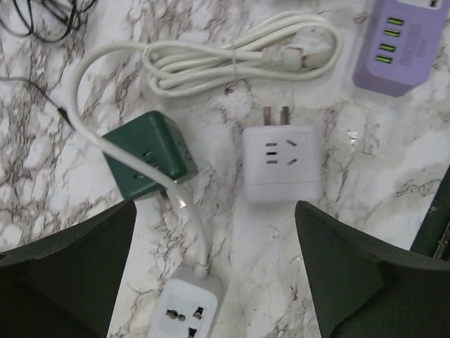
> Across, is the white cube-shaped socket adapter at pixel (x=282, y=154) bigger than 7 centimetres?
no
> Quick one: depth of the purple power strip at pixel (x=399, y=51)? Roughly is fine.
22 centimetres
